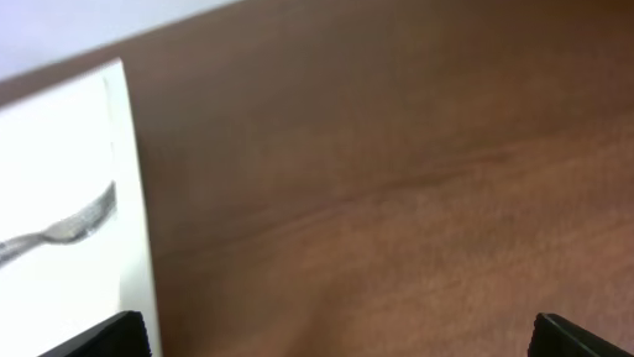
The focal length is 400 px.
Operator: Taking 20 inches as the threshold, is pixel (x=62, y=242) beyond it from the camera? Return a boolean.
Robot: false
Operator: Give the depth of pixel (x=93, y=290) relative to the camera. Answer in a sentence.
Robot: Looking through the camera, pixel (x=93, y=290) is about 11.0 inches away.
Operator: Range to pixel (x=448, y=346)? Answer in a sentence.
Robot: Pixel (x=448, y=346) appears at a camera distance of 8.1 inches.
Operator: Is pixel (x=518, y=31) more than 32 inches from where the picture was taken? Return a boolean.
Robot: false
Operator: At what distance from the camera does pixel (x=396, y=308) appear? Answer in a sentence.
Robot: The scene depth at pixel (x=396, y=308) is 8.9 inches.
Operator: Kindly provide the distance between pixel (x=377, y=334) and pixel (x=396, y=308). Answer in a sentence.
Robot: The distance of pixel (x=377, y=334) from pixel (x=396, y=308) is about 0.7 inches.
